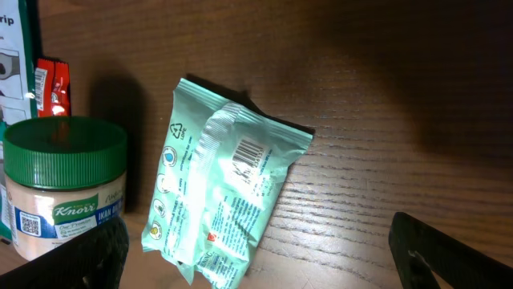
The distance separating the green-lidded Knorr jar from the fingertips is 123 millimetres.
Pointing the fingers straight at the mint-green packet @ 230,152 calls for a shift of 13 millimetres to the left and 8 millimetres up.
Looking down the gripper's axis, the fingertips are behind the mint-green packet @ 230,152 by 56 millimetres.
